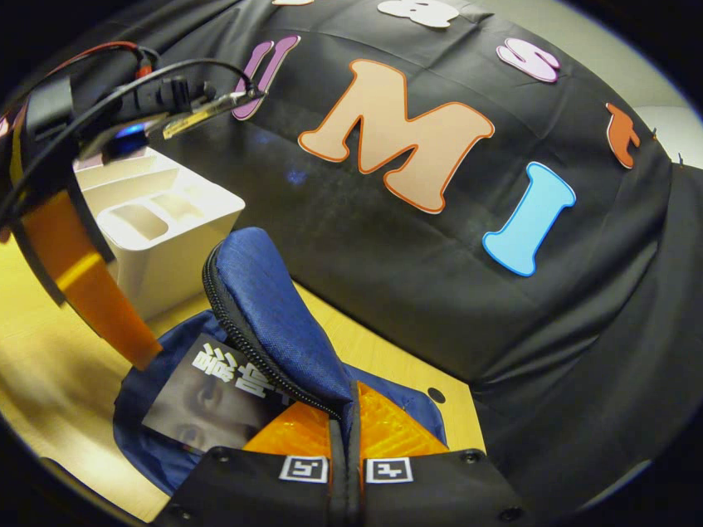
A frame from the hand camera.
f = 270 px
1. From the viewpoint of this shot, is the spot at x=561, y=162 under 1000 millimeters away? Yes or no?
yes
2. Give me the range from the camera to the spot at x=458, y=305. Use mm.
roughly 594 millimeters
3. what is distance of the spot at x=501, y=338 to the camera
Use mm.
roughly 582 millimeters
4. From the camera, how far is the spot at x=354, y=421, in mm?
roughly 92 millimeters
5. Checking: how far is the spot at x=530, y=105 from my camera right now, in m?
roughly 0.403 meters
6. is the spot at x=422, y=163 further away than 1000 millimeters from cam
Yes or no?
no
